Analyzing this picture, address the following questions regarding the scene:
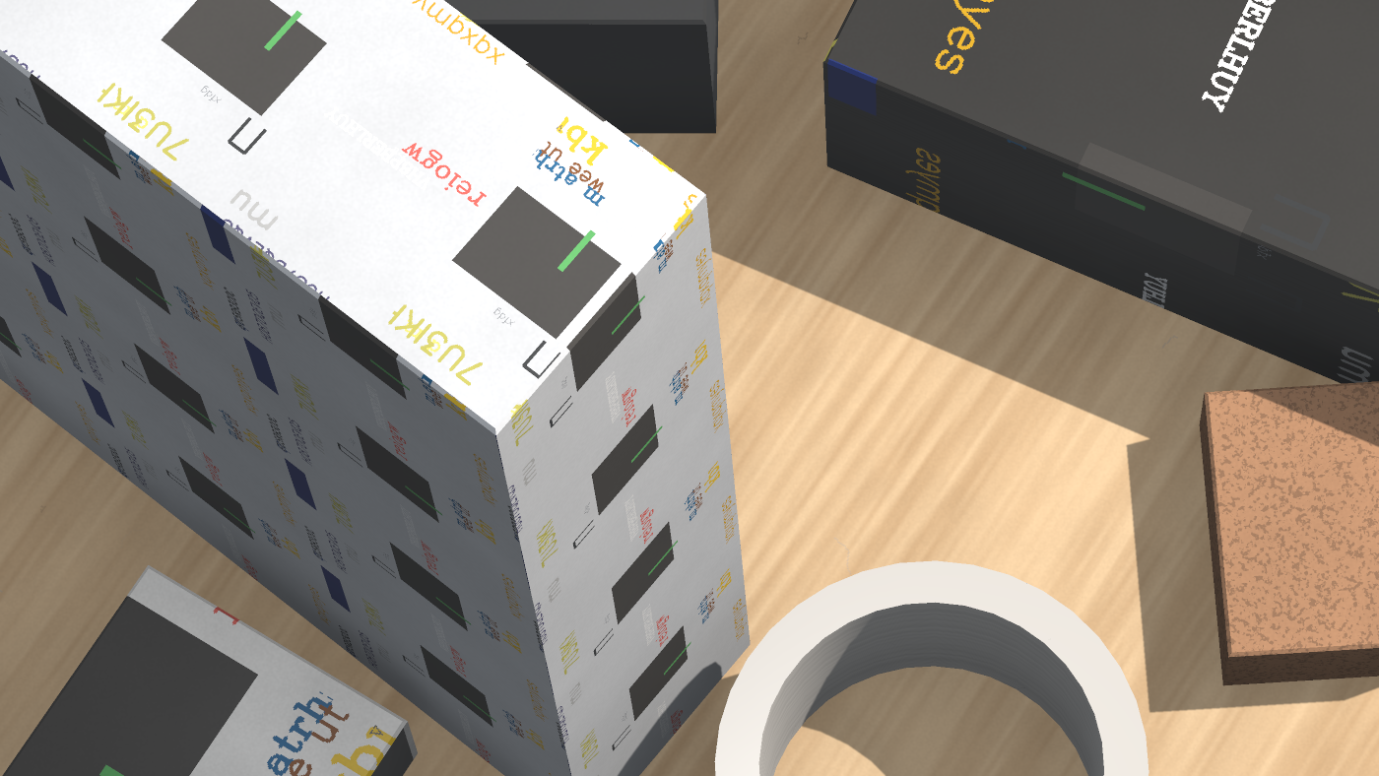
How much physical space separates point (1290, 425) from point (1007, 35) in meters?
0.111

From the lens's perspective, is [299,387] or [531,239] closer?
[531,239]

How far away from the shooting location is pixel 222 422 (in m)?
1.105

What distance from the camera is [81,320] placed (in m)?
1.121

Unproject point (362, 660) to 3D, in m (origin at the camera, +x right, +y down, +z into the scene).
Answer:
(-0.076, 0.063, 1.213)

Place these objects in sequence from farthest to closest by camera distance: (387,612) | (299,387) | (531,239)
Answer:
(387,612) → (299,387) → (531,239)

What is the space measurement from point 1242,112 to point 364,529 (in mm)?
235

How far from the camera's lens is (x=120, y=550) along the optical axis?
1230 mm

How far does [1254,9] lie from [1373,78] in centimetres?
3.2

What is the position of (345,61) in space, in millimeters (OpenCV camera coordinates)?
(-64, -60, 970)

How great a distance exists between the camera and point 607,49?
1.215m

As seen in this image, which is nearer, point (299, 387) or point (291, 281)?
point (291, 281)

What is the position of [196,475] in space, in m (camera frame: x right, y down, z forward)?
(-0.110, 0.019, 1.172)

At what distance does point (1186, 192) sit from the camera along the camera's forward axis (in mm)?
1182

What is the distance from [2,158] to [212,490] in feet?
0.492

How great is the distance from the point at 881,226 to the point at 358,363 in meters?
0.299

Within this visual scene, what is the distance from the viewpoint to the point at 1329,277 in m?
1.177

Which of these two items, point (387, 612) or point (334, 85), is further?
point (387, 612)

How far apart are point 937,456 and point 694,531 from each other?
13.7 centimetres

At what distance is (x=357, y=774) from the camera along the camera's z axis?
118.0 cm

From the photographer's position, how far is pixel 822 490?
48.36 inches

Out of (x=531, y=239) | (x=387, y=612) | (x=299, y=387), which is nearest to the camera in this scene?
(x=531, y=239)

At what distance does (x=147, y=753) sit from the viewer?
1184mm
